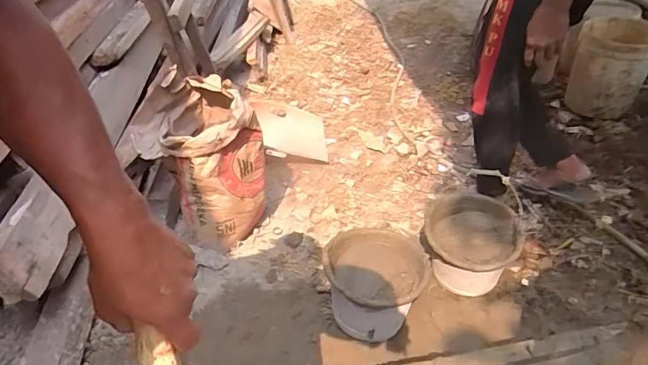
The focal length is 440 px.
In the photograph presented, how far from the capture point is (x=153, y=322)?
0.376m

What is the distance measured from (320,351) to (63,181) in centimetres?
90.9

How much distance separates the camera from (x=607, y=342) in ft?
3.188

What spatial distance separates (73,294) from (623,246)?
1.645m

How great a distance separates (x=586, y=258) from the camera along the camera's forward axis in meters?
1.345

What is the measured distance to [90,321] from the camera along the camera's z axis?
1188 millimetres

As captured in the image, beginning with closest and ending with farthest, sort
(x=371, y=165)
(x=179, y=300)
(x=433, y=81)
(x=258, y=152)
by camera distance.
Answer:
(x=179, y=300)
(x=258, y=152)
(x=371, y=165)
(x=433, y=81)

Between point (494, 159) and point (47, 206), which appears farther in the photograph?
point (494, 159)

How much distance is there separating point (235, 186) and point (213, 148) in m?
0.159

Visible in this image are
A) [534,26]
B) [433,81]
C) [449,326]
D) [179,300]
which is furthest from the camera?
[433,81]

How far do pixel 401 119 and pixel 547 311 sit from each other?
3.570ft

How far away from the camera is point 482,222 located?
1.271m

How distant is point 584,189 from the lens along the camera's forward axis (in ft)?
4.710

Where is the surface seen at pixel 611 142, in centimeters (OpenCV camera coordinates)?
(118.1, -16.3, 179.5)

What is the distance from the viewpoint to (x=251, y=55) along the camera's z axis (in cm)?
235.4

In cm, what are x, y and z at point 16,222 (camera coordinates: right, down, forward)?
(-76.4, 10.0, 108.4)

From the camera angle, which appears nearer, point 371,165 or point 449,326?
point 449,326

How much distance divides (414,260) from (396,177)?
2.034 ft

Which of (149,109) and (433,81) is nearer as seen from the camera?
(149,109)

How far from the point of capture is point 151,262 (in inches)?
14.36

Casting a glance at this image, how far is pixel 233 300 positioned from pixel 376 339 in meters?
0.431

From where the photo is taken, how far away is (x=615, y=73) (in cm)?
185.4

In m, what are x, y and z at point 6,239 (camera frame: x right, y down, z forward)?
(-0.748, 0.135, 1.026)
